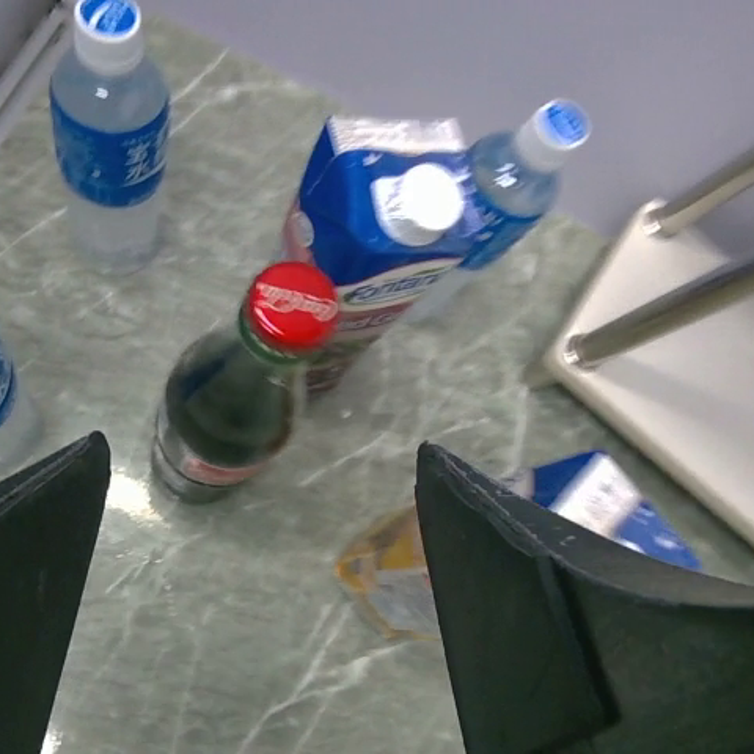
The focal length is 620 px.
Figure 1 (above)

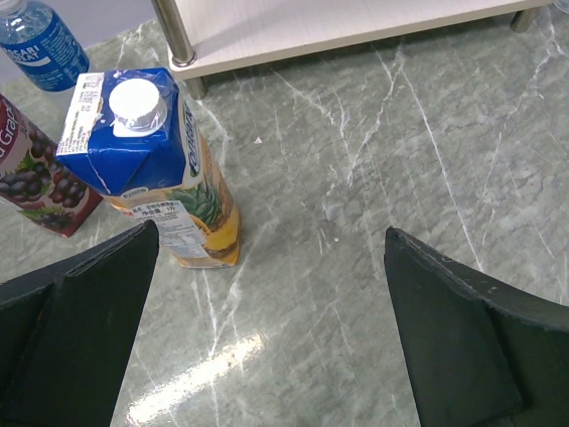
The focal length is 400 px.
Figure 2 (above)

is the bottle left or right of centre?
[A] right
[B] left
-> B
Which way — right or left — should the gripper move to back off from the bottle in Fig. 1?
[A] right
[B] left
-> A
